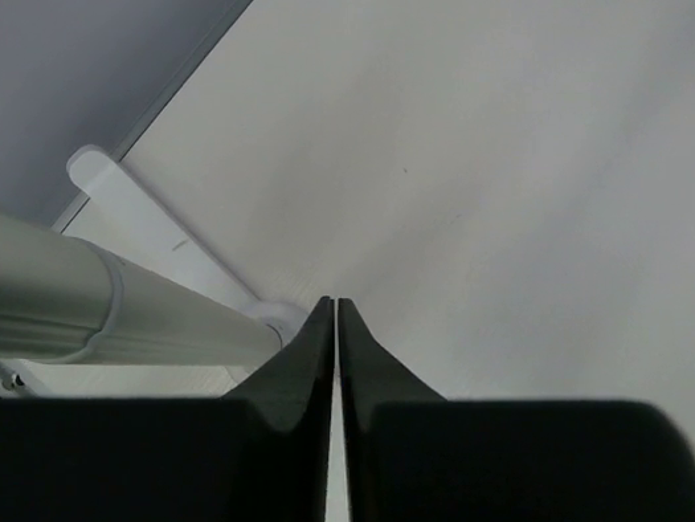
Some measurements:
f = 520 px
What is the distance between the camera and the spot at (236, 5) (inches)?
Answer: 15.4 inches
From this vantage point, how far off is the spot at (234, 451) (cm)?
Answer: 3.2 centimetres
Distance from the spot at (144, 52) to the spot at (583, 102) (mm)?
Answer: 317 millimetres
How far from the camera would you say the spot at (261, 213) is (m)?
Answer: 0.354 metres
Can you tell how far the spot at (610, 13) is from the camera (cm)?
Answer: 36.2 centimetres
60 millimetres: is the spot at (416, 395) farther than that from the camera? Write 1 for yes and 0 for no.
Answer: 1
